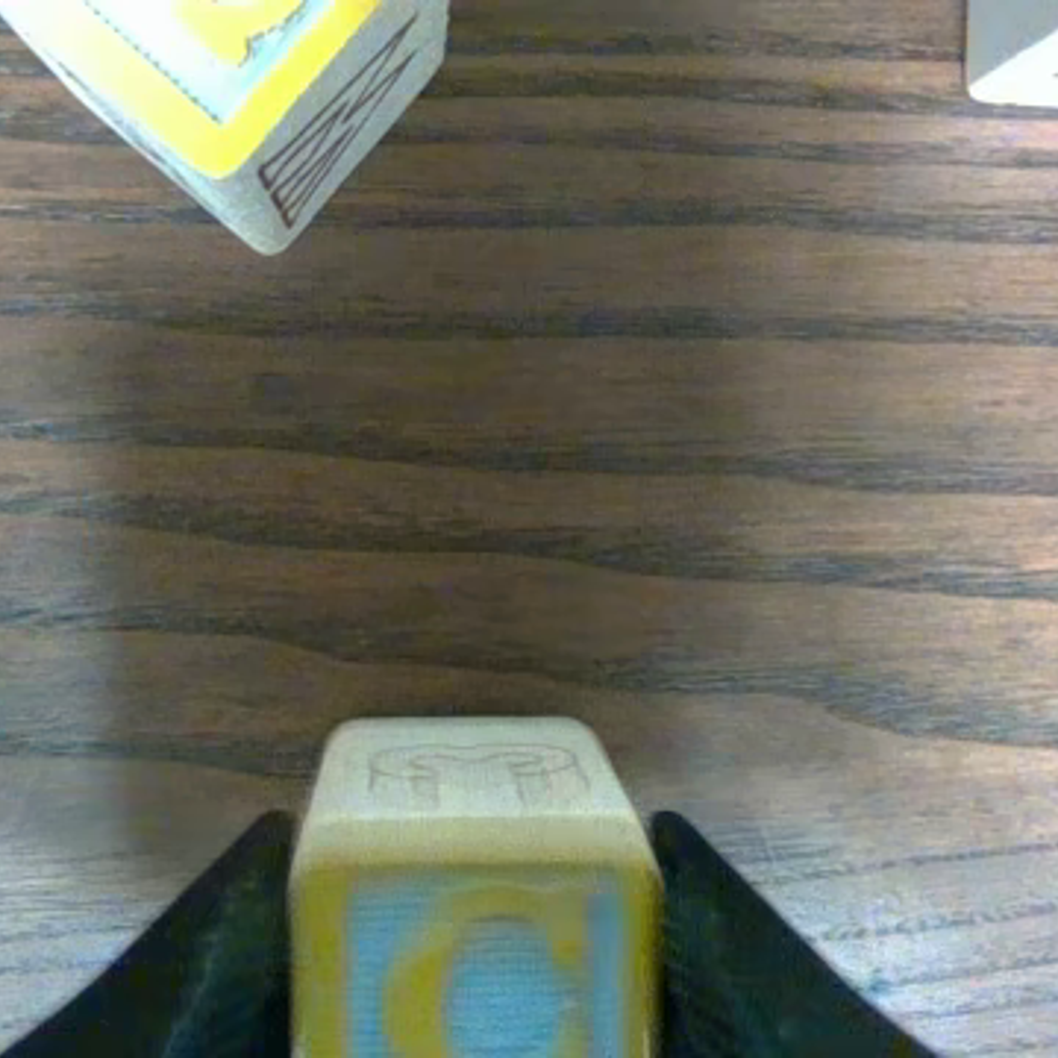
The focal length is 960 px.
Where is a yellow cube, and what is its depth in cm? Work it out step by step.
Location: (474, 883)
Edges: (292, 887), (659, 887)
Apparent span = 659 - 292 = 367 px
Actual span ≈ 2.9 cm
Depth = focal length × actual span / apparent span = 960 × 2.9 / 367 = 7.6 cm
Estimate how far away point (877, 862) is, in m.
0.113
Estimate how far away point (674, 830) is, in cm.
9.3
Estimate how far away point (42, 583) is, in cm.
10.5
